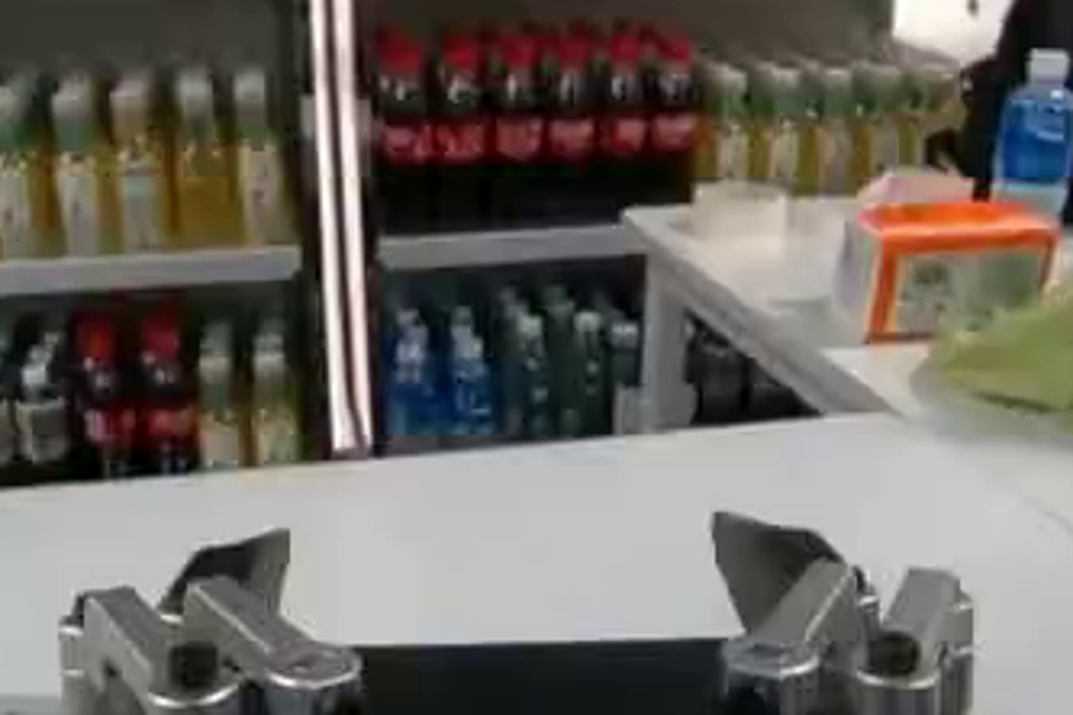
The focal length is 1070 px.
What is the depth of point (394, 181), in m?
1.356
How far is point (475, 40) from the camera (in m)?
1.369
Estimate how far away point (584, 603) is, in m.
0.495
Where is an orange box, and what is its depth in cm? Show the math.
Position in the image: (945, 262)
Edge pixels: (839, 272), (1048, 272)
Span in the image = 1048 - 839 = 209 px
True span: about 15.6 cm
Distance = focal length * true span / span in the image = 1070 * 15.6 / 209 = 79.9 cm
